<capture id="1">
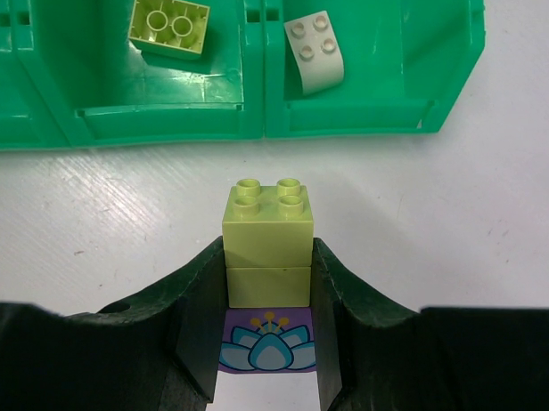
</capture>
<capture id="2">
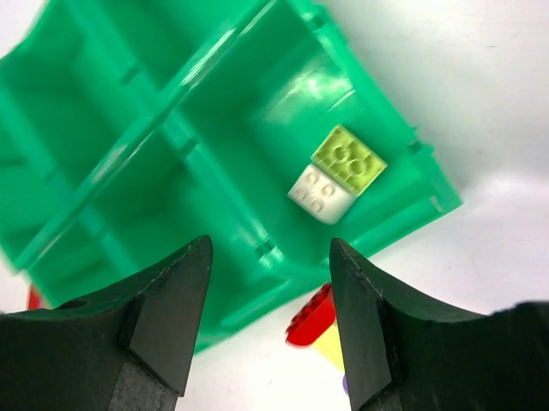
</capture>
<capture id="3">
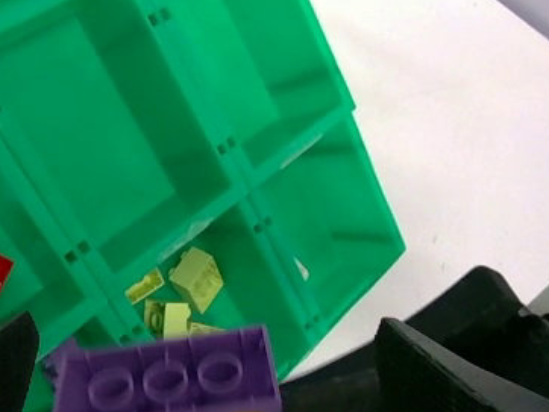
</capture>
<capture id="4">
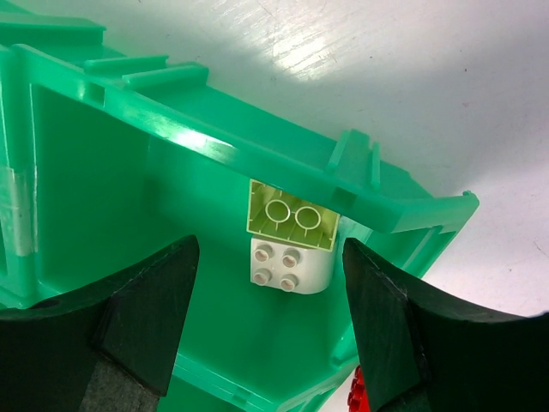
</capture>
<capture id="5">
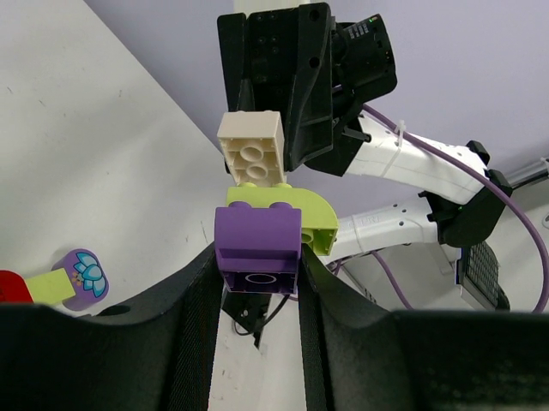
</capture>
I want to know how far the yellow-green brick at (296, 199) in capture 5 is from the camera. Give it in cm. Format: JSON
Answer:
{"value_cm": 14.4}
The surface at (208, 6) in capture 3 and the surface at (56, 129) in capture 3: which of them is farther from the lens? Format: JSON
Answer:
{"value": "surface at (208, 6) in capture 3"}
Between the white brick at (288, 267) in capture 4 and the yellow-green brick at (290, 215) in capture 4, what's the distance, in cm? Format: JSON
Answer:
{"value_cm": 3.1}
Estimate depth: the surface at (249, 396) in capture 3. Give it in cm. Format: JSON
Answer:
{"value_cm": 16.0}
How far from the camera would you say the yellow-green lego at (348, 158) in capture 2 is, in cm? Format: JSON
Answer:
{"value_cm": 25.2}
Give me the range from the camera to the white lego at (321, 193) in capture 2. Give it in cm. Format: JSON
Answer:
{"value_cm": 26.7}
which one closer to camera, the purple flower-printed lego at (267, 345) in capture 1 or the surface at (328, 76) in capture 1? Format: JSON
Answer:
{"value": "purple flower-printed lego at (267, 345) in capture 1"}
